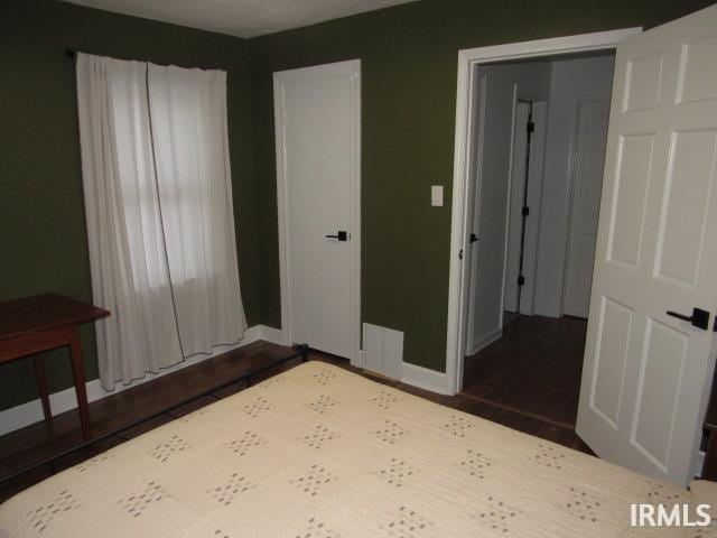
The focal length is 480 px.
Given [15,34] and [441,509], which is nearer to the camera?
[441,509]

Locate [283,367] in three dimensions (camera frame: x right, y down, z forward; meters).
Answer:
(-0.58, 0.76, 3.76)

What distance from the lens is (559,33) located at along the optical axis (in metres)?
2.55

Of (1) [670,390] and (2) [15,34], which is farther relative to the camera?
(2) [15,34]

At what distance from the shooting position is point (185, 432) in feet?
5.89

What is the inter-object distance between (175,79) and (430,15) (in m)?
1.77

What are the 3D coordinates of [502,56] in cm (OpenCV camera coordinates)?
(83, -122, 277)

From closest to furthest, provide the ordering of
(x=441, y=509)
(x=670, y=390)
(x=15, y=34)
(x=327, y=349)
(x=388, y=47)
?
(x=441, y=509), (x=670, y=390), (x=15, y=34), (x=388, y=47), (x=327, y=349)

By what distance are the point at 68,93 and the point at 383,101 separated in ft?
6.41

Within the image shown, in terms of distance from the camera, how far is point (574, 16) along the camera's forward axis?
2.50 metres

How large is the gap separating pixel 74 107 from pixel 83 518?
8.18 ft

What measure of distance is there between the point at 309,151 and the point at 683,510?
3137 mm

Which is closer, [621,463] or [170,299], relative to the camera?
[621,463]

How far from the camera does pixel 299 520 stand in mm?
1366

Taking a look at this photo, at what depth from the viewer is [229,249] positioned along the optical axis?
383 centimetres

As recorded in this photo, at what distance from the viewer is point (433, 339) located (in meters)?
3.35

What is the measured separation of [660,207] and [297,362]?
2707mm

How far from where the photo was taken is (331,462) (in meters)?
1.63

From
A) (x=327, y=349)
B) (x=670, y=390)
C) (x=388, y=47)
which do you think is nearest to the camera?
(x=670, y=390)

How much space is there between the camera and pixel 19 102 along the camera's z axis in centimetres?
272

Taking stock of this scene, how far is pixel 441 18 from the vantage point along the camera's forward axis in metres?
2.94

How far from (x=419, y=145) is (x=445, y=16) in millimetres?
769

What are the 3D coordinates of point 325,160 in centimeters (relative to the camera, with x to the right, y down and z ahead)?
(-25, -82, 367)
